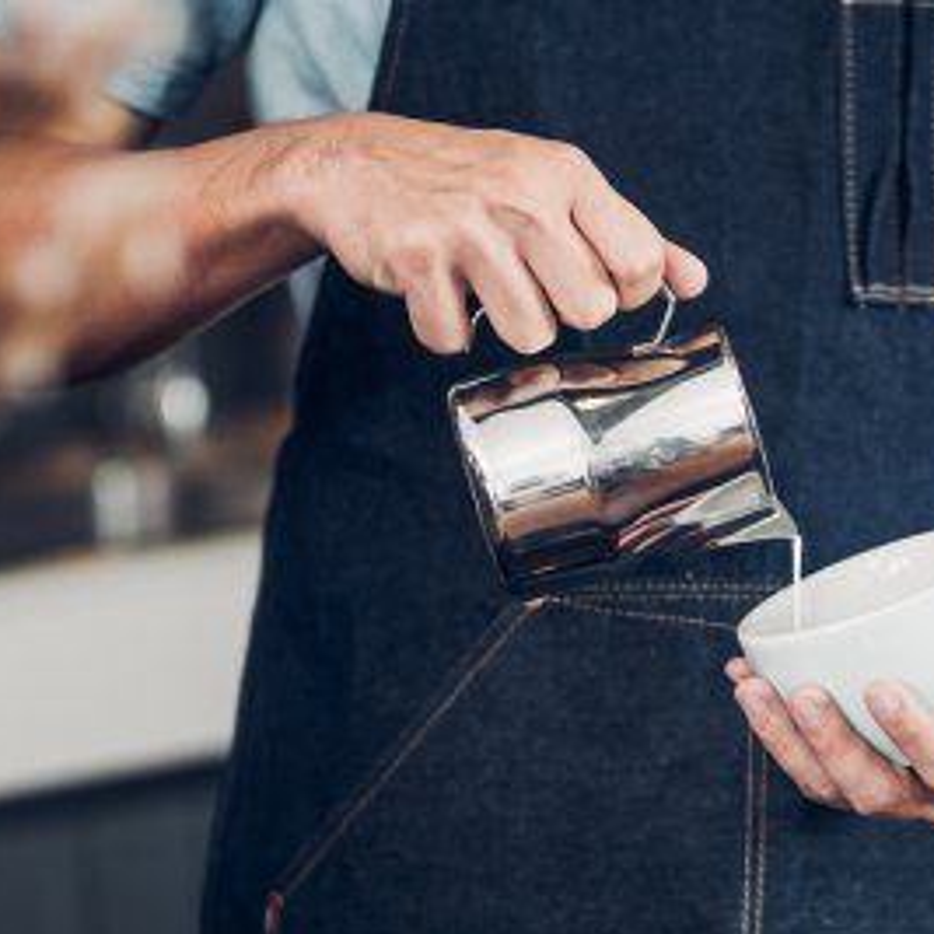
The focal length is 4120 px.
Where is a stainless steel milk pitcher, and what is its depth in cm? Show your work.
Location: (617, 456)
Edges: (467, 473), (760, 442)
Span in pixels = sqrt((760 - 467)**2 + (473 - 442)**2) = 295 px
Real span ~ 9.5 cm
Depth = focal length * real span / span in pixels = 4120 * 9.5 / 295 = 132.7 cm
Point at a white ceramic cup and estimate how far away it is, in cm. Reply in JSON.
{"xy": [911, 624], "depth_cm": 132.8}
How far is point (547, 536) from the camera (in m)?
1.334
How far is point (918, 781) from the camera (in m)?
1.376
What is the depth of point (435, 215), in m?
1.248
